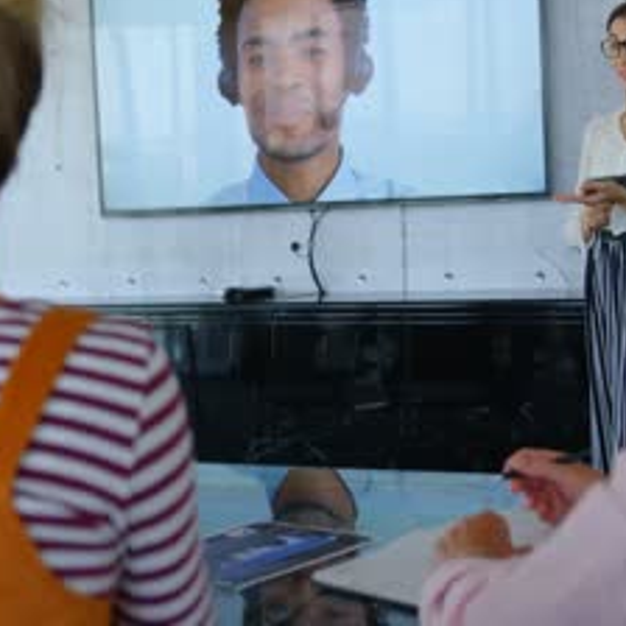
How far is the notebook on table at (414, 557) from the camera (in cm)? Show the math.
Edges: (313, 578), (551, 529)
True size ≈ 28.0 cm
Apparent size = √((551 − 313)² + (578 − 529)²) = 243 px
Focal length ≈ 1270 px
Depth = focal length × true size / apparent size = 1270 × 28.0 / 243 = 146.3 cm
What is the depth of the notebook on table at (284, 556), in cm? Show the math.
Edges: (213, 585), (367, 537)
True size ≈ 20.4 cm
Apparent size = √((367 − 213)² + (585 − 537)²) = 161 px
Depth = focal length × true size / apparent size = 1270 × 20.4 / 161 = 160.9 cm
